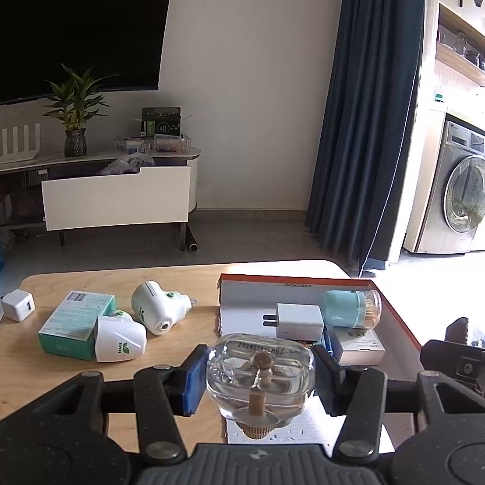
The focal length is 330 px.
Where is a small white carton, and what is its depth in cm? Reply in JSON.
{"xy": [361, 347], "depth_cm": 36.6}
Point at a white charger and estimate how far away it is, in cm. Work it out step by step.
Position in the image: (300, 320)
Edges: (276, 321), (323, 324)
Size in pixels = √((323 - 276)² + (324 - 321)²) = 47 px
True size ≈ 5.1 cm
Distance = focal length × true size / size in pixels = 330 × 5.1 / 47 = 35.8 cm
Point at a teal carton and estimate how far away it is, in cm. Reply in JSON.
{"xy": [76, 323], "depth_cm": 33.6}
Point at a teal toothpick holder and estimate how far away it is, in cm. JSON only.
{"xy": [350, 309], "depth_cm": 37.2}
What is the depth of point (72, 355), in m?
0.322
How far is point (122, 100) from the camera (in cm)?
129.2
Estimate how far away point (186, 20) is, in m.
1.182
